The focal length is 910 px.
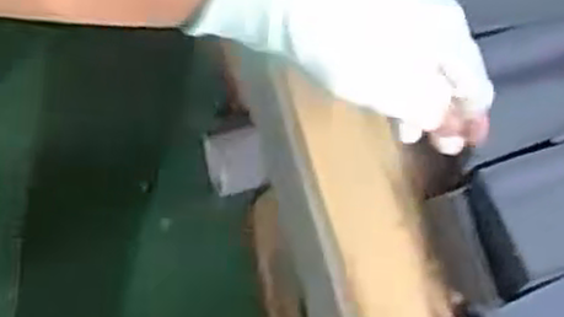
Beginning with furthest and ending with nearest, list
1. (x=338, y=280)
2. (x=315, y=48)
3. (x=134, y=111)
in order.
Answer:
(x=134, y=111) > (x=338, y=280) > (x=315, y=48)

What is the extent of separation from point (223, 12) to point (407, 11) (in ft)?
0.28

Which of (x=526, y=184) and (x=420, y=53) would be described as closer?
(x=420, y=53)

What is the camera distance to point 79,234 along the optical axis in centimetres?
129.7

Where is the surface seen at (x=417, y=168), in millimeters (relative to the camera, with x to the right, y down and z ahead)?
(88, 7, 592)

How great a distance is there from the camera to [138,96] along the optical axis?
4.271 ft

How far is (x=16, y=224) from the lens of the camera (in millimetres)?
1291

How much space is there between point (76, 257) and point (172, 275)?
0.440 ft

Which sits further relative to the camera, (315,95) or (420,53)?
(315,95)

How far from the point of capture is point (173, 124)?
1304 mm

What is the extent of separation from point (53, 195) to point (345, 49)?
3.131 ft

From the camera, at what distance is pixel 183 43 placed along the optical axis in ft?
4.20

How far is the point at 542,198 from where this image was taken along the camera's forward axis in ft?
1.84

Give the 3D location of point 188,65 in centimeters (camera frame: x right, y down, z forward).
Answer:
(-12.9, -13.0, 128.5)

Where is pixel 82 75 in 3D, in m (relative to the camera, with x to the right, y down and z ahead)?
(-0.276, -0.116, 1.295)

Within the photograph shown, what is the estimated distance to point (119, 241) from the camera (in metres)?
1.30

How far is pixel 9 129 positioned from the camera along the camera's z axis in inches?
50.88

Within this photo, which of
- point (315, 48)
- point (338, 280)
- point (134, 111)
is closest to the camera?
point (315, 48)

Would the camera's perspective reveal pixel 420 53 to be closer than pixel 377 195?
Yes

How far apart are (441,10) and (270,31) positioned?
0.09 meters

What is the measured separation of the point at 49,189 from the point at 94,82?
16.1 centimetres

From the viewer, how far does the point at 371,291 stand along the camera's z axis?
0.60 metres

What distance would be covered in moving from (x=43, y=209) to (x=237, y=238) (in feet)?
0.89
